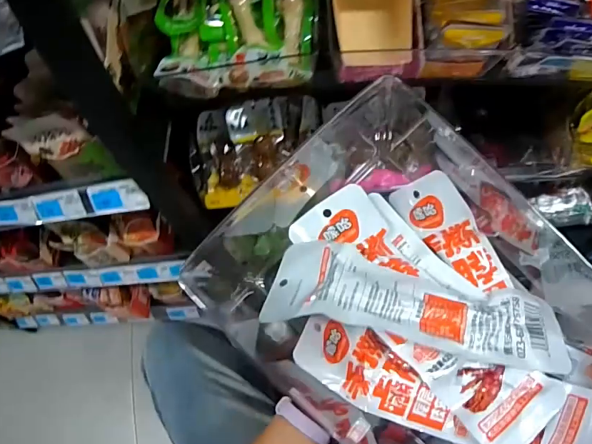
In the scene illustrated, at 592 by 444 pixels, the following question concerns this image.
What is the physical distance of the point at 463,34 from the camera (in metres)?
0.360

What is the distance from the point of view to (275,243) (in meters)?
0.394

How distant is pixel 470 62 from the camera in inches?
16.66

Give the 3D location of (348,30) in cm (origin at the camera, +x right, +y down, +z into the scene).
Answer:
(5.4, -23.3, 49.5)

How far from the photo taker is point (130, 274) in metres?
0.753

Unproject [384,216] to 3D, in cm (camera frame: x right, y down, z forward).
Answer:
(7.8, -0.5, 38.4)

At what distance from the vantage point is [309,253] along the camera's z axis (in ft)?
1.164

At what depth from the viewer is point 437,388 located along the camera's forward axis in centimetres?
31.1

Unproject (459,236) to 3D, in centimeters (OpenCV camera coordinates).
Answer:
(13.5, 1.2, 34.7)

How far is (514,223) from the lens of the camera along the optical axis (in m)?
0.340

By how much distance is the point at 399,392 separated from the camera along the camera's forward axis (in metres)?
0.326

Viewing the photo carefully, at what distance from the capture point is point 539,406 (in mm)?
273
